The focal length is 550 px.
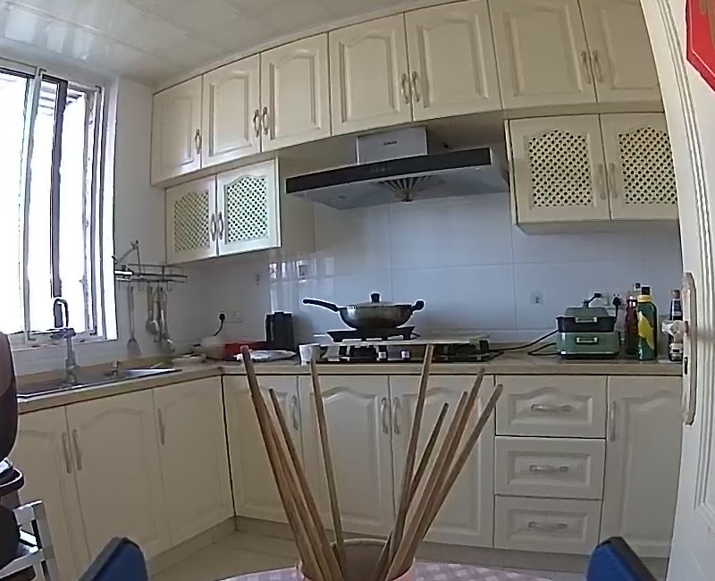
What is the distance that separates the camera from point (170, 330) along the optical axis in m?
2.823

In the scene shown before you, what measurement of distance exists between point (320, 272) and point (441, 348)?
34.56 inches

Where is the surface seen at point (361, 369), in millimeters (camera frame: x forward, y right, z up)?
(2086, 15, -299)

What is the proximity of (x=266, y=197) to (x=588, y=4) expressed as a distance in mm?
1676

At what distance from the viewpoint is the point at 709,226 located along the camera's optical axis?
707 mm

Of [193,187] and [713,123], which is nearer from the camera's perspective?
[713,123]

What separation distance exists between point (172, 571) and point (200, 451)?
52.0 centimetres

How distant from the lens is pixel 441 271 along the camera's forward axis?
2492 millimetres

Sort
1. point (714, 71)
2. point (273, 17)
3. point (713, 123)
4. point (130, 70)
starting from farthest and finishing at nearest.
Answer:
point (130, 70), point (273, 17), point (713, 123), point (714, 71)

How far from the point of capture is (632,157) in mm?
1899

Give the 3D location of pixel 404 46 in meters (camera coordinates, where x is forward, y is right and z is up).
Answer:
(2.191, 0.192, 1.051)

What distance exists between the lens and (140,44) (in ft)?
7.622

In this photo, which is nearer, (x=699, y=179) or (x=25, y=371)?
(x=699, y=179)

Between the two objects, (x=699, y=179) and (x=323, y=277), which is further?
(x=323, y=277)

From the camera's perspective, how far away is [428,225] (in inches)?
99.36

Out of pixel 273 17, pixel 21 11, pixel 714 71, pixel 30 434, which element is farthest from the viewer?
pixel 273 17

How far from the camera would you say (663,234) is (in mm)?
2048

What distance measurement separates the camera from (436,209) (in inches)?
98.77

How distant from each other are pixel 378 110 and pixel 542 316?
1114mm

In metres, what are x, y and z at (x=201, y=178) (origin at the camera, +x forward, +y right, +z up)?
(2.770, -0.803, 0.602)

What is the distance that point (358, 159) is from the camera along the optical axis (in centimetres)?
233.4

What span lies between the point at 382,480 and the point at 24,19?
2470 millimetres

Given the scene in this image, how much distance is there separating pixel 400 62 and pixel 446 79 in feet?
0.732
